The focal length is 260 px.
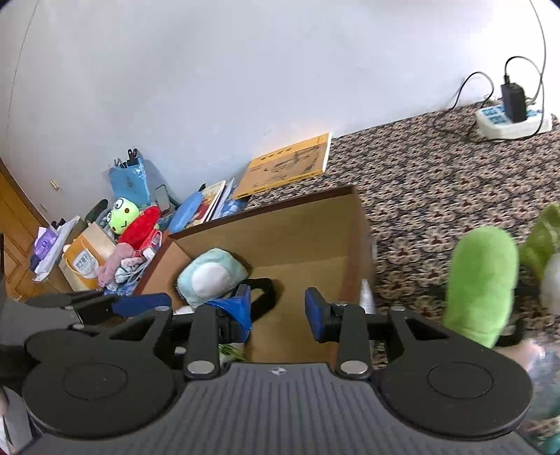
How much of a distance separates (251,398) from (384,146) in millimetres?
563

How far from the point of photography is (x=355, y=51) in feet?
1.591

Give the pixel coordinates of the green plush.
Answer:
(481, 284)

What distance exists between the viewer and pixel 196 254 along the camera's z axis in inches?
17.36

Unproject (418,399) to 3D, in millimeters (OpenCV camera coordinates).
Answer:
(30, 37, 42)

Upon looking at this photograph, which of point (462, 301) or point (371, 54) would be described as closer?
point (462, 301)

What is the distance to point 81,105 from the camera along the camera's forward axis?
759 millimetres

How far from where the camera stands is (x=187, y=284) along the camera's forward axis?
382 mm

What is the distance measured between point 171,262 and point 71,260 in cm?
59.7

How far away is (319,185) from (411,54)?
391 mm

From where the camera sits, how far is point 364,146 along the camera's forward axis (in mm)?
556

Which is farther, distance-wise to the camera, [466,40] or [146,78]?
[146,78]

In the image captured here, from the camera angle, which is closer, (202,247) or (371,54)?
(202,247)

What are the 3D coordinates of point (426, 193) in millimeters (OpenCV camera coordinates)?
(228, -52, 361)

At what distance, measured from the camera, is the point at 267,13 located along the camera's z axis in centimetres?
46.1

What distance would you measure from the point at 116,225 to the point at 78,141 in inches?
21.62

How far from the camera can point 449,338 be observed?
0.060 meters

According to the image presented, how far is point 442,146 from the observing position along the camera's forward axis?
1.364ft

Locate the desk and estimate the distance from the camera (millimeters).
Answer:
(438, 182), 361 millimeters
